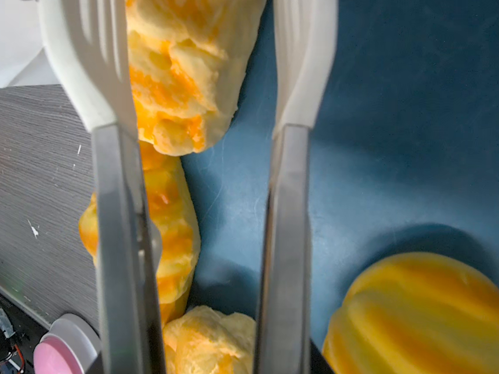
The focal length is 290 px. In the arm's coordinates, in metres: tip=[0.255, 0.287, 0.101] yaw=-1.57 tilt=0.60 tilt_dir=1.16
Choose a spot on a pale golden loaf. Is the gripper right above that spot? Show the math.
Pale golden loaf: pixel (191, 23)
Where the gripper would land: (285, 221)
Error right in the picture ≈ -0.029 m
Error up in the picture ≈ 0.091 m
Picture right, in the arm's axes = (cos(yaw), sin(yaw)) = (cos(-1.57), sin(-1.57)) = (0.001, -1.000)
Picture up, in the arm's axes = (-sin(yaw), cos(yaw)) = (1.000, 0.001)
Move = error right * picture right + error up * picture up = -0.029 * (0.001, -1.000) + 0.091 * (1.000, 0.001) = (0.091, 0.029) m
New position = tip + move = (0.255, 0.287) + (0.091, 0.029) = (0.346, 0.316) m
Length of the move = sqrt(0.091^2 + 0.029^2) = 0.096 m
Lined up (within 0.02 m)? 0.096 >= 0.02, so no
